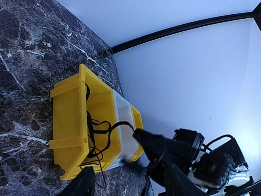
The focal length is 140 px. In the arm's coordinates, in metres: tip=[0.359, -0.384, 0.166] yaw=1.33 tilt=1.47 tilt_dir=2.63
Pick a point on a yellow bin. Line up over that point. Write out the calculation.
Yellow bin: pixel (67, 118)
Where the gripper would land: (23, 173)
Offset right in the picture ~ 0.012 m
Offset up in the picture ~ 0.099 m
Picture right, in the arm's axes = (cos(yaw), sin(yaw)) = (cos(1.33), sin(1.33)) = (0.238, 0.971)
Picture up, in the arm's axes = (-sin(yaw), cos(yaw)) = (-0.971, 0.238)
Move = offset right * picture right + offset up * picture up = 0.012 * (0.238, 0.971) + 0.099 * (-0.971, 0.238) = (-0.093, 0.035) m
Goal = tip + move = (0.359, -0.384) + (-0.093, 0.035) = (0.266, -0.349) m
Distance to move = sqrt((-0.093)**2 + 0.035**2) = 0.099 m
Already lined up (within 0.02 m)? 0.099 >= 0.02, so no
